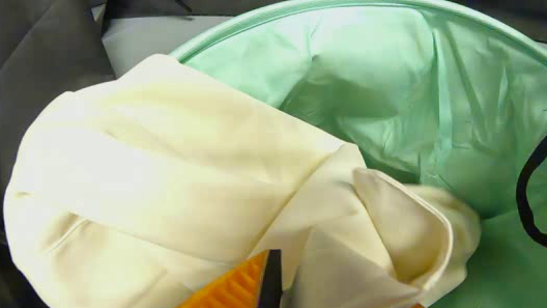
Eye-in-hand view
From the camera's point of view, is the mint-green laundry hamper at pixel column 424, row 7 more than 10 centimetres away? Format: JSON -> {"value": true}
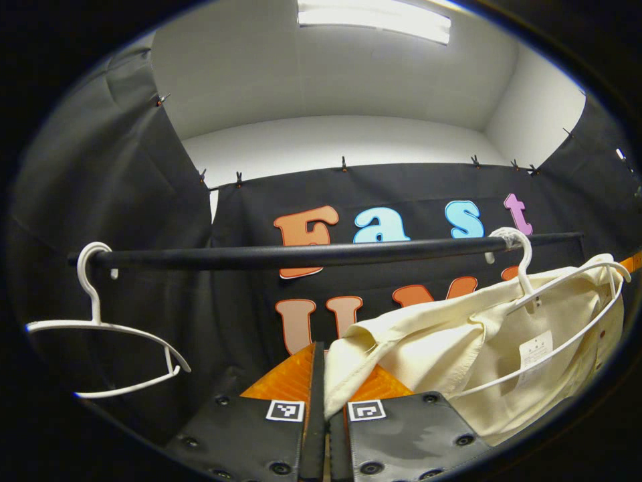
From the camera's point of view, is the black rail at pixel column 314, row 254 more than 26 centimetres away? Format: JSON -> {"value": false}
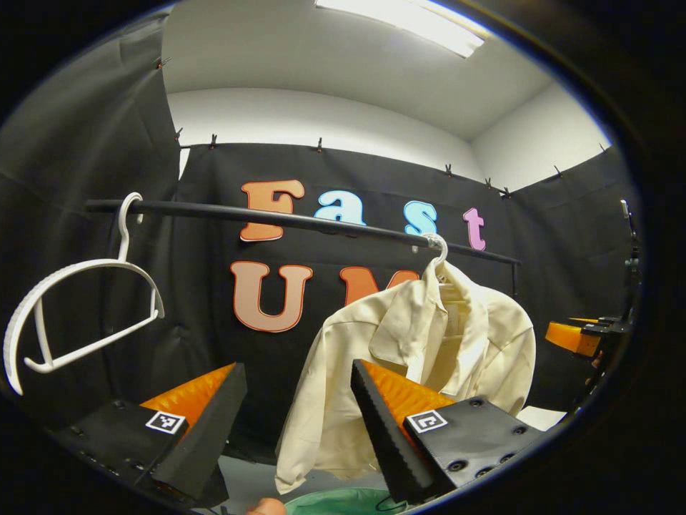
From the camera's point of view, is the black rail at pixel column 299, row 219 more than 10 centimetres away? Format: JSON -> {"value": true}
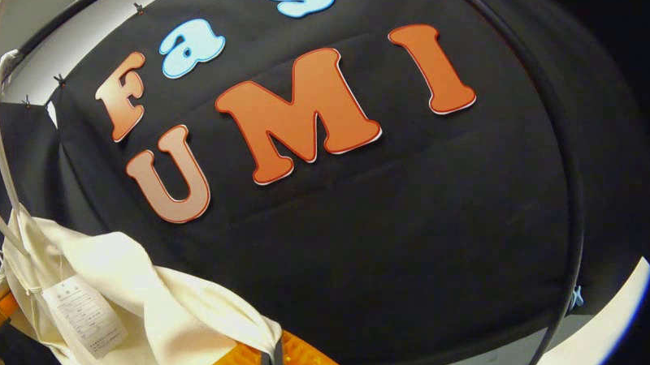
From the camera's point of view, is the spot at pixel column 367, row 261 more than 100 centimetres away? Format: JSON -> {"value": false}
